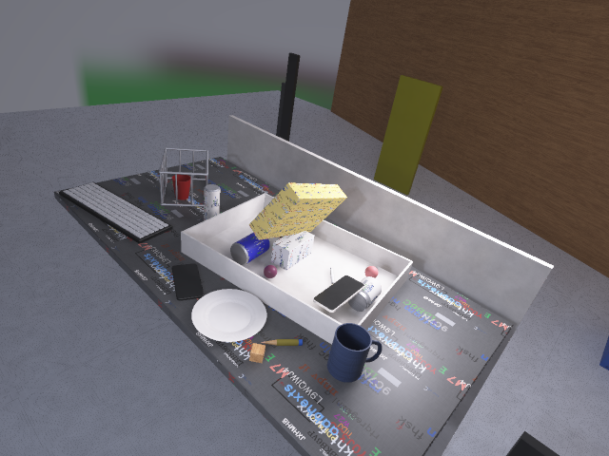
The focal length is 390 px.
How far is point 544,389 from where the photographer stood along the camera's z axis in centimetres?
208.4

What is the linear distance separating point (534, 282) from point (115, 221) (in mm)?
1298

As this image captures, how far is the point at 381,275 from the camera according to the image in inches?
50.06

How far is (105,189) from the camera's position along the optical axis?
4.760 feet

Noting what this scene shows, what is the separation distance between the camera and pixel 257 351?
35.61 inches

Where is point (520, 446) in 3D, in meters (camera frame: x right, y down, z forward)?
(0.763, 0.774, 1.396)

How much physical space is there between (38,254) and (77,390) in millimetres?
1103

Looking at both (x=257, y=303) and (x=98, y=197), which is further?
(x=98, y=197)

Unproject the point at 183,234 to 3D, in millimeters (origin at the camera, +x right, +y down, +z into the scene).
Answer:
(-365, 19, 1186)

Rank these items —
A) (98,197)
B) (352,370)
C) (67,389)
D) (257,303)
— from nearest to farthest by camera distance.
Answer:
(352,370), (257,303), (98,197), (67,389)

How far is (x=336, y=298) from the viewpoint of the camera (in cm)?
104.2

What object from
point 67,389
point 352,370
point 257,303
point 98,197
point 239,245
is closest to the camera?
point 352,370

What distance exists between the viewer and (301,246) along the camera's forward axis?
1232 mm

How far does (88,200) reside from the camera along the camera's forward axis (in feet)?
4.49

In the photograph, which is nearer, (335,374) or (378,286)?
(335,374)

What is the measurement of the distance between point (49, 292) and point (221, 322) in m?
1.66

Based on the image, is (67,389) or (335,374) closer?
(335,374)

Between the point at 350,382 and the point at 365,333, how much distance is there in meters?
0.12

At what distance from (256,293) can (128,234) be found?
1.562 ft

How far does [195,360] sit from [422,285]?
1.21 meters

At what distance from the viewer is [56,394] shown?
5.479 ft

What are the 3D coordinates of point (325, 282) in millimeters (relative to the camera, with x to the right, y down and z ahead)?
(65, 166, 1197)

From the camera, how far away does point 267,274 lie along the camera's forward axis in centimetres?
115.2
